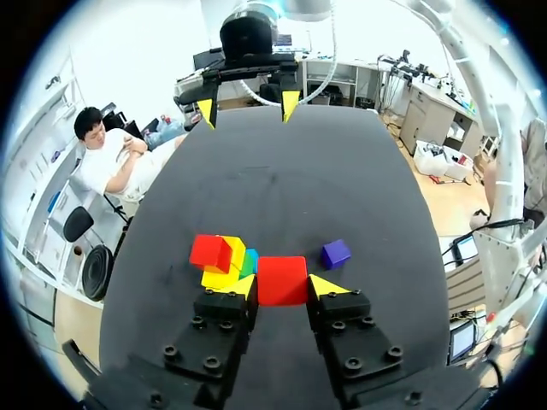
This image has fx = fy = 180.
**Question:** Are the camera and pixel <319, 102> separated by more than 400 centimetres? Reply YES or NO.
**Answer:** NO.

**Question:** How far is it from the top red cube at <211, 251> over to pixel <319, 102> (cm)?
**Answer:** Around 248 centimetres, point to point.

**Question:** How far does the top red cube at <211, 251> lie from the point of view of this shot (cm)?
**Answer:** Estimated at 15 centimetres.

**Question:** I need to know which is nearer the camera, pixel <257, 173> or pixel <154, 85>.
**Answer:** Pixel <257, 173>, I think.

